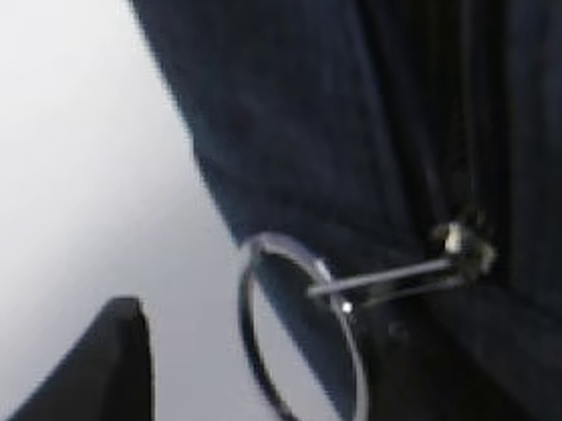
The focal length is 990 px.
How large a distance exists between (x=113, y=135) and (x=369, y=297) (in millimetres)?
182

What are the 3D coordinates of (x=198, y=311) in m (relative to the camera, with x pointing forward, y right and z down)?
(0.237, -0.020, 0.024)

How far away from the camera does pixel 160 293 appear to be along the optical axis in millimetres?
246

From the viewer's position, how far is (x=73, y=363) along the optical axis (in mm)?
103

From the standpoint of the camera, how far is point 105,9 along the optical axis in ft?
1.126

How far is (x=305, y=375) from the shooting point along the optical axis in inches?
8.55

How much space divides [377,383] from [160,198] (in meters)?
0.161

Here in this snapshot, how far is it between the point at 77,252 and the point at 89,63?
84 mm

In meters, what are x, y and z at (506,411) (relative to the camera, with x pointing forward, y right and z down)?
(0.093, 0.021, 0.019)

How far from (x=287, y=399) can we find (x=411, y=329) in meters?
0.110

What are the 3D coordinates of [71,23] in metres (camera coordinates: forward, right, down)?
(0.344, -0.074, -0.066)

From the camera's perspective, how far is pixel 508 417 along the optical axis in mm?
92

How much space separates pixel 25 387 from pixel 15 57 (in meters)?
0.143

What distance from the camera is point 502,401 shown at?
0.095 metres

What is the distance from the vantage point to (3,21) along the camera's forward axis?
1.181ft

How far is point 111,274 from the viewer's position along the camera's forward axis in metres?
0.255

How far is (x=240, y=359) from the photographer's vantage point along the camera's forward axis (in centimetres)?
22.4

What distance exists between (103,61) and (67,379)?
9.26 inches
